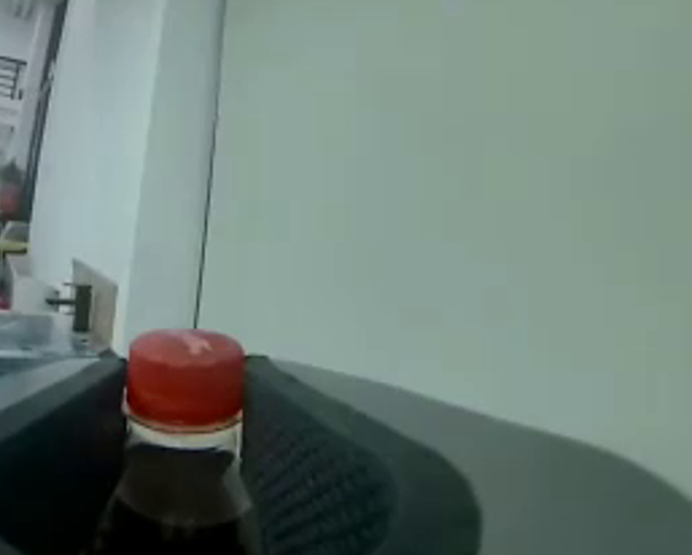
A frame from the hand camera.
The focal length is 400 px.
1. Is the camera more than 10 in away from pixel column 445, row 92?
yep
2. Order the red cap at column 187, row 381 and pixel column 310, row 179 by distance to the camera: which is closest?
red cap at column 187, row 381
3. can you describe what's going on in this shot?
a capped bottle of dark drink sits in front of the camera, between two dark gripper pads. behind it is a big plain pale surface, with a white wall or pillar to the left. there's some blurry clutter at the far left edge.
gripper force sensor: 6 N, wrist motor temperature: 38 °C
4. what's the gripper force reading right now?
6 N
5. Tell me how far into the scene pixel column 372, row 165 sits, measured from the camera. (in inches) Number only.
33.4
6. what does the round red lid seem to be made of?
plastic, by the look of it
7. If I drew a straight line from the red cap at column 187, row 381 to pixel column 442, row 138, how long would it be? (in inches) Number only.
28.9
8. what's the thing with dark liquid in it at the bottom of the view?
it's a clear bottle filled with a dark drink that looks like cola.
